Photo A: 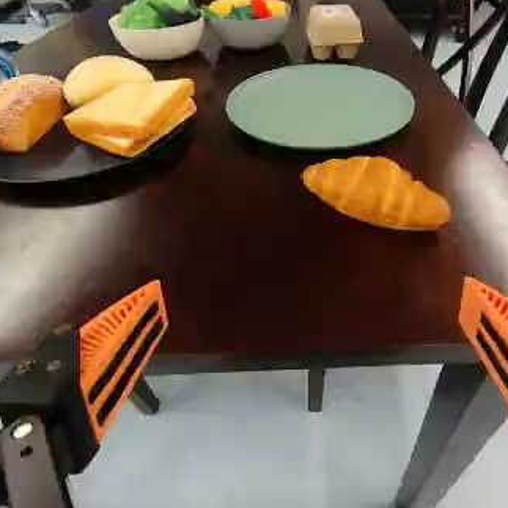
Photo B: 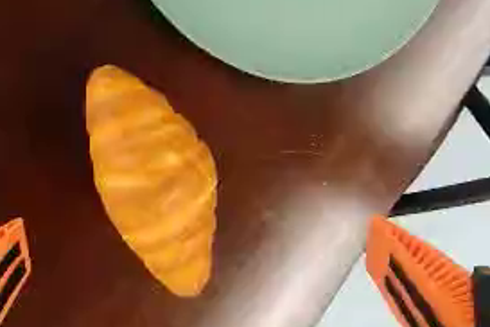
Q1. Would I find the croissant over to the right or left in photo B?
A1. left

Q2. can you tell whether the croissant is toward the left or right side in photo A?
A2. right

